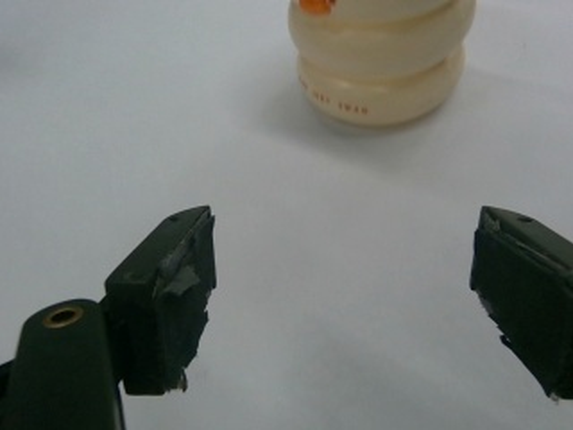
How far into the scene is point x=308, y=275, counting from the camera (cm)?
~18.8 cm
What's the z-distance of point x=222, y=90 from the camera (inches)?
~11.2 in
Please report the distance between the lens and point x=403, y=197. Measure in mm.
~203 mm
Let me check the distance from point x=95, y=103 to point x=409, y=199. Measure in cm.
~24.8 cm
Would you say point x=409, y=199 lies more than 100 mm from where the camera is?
Yes
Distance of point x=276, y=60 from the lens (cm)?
~29.4 cm
